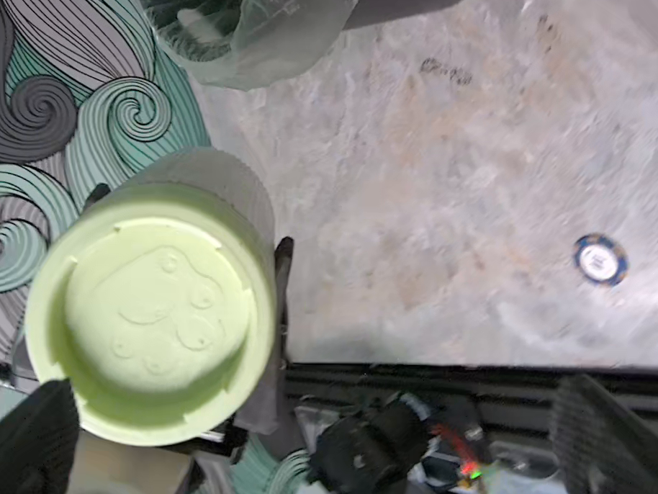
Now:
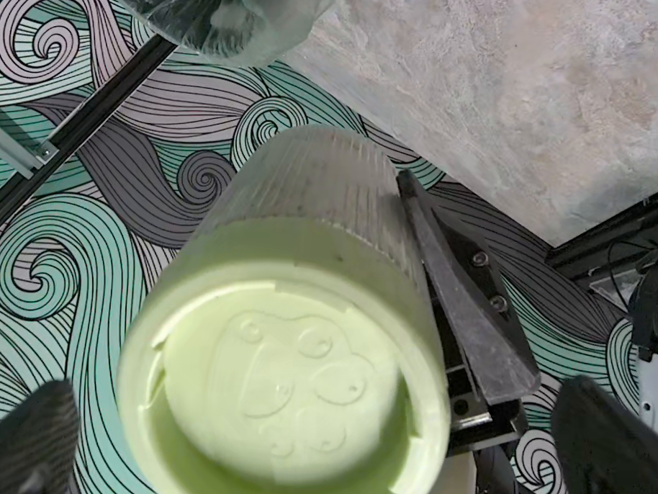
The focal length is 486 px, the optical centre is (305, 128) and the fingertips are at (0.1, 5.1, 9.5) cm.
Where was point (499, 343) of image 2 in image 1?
[269, 386]
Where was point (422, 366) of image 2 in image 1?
[262, 352]
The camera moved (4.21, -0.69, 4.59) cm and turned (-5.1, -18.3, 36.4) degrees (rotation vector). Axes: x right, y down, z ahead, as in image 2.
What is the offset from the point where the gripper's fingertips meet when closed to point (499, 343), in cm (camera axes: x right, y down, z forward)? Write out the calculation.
Same point in image 1: (269, 386)
Lens distortion: small, but non-square pixels can throw off triangulation
Depth ~ 16.9 cm
Right of the camera ~ 6.8 cm
Down from the camera ~ 7.0 cm
From the fingertips = (right, down, depth) - fingertips = (6.8, 7.0, 16.9) - (0.1, 5.1, 9.5) = (6.7, 1.9, 7.4) cm
Between the fingers? no
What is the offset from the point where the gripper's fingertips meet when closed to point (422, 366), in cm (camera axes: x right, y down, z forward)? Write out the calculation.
Same point in image 1: (262, 352)
Lens distortion: small, but non-square pixels can throw off triangulation
Depth ~ 10.6 cm
Right of the camera ~ 2.6 cm
Down from the camera ~ 4.8 cm
From the fingertips = (right, down, depth) - fingertips = (2.6, 4.8, 10.6) - (0.1, 5.1, 9.5) = (2.5, -0.3, 1.1) cm
Between the fingers? maybe
